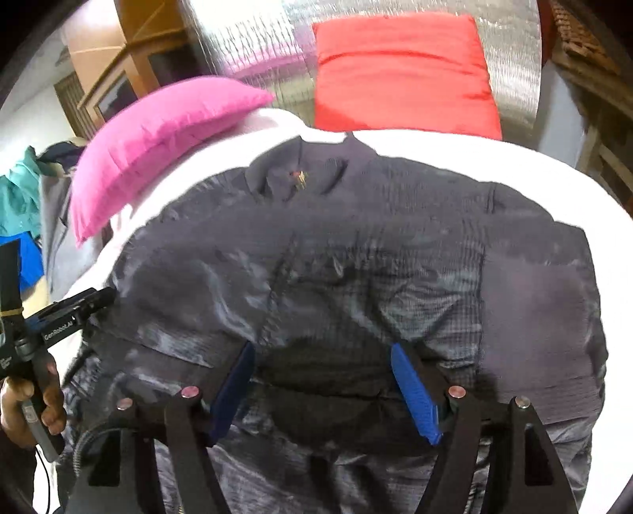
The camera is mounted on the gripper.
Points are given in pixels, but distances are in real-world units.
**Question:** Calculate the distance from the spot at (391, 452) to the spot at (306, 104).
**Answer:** 0.782m.

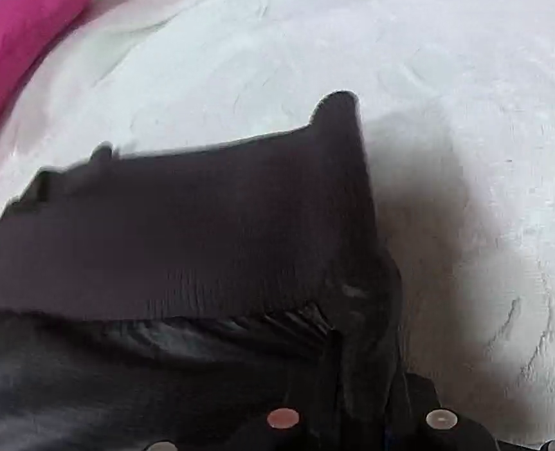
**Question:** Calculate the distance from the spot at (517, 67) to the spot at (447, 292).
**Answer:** 0.132m.

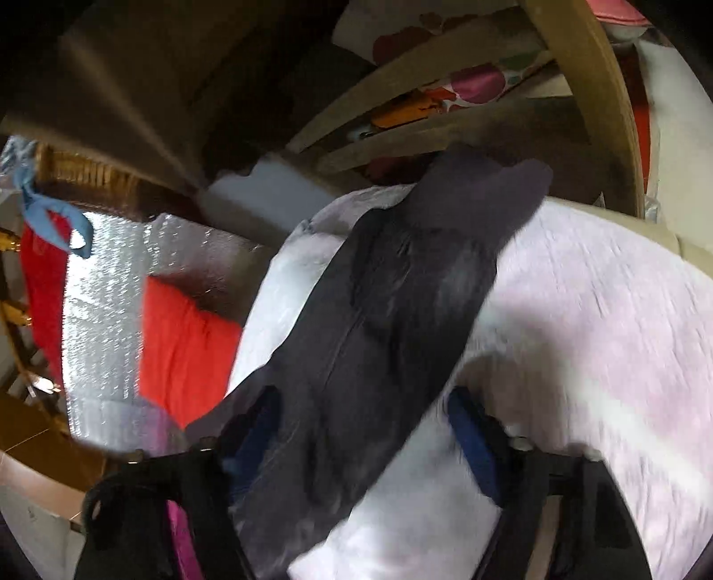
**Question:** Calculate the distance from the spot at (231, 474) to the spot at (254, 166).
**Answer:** 0.745m.

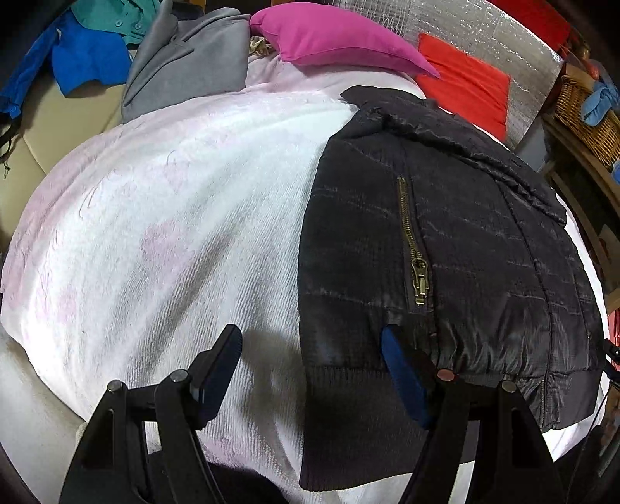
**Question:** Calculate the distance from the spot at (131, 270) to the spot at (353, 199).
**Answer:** 0.173m.

